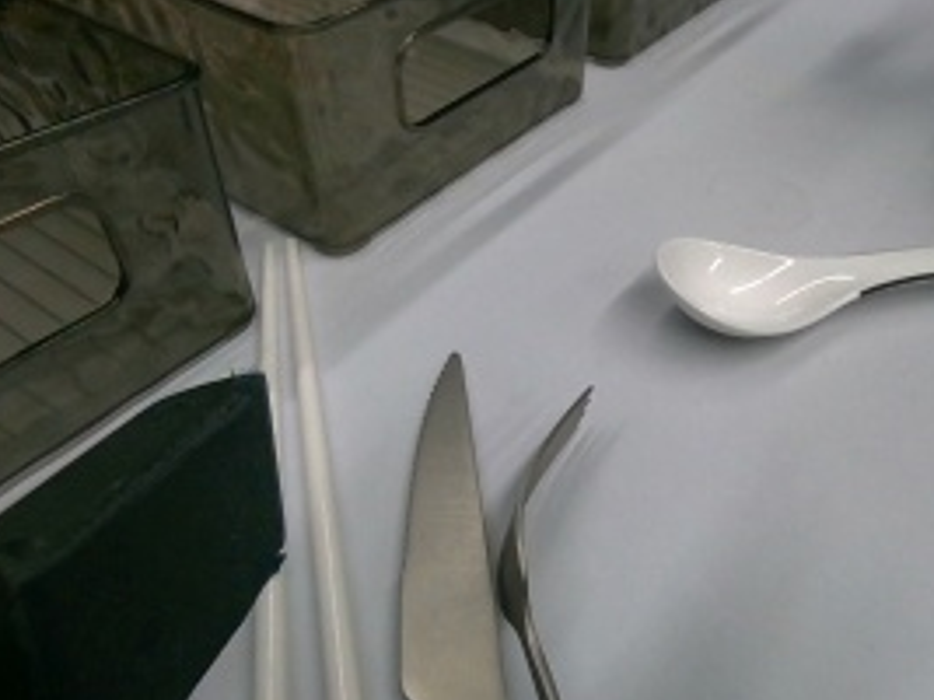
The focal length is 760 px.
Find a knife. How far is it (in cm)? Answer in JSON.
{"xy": [449, 607], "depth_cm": 17.0}
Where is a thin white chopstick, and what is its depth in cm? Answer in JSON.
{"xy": [267, 656], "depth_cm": 16.0}
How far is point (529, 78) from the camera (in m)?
0.293
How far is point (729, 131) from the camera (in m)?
0.327
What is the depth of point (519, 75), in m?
0.286
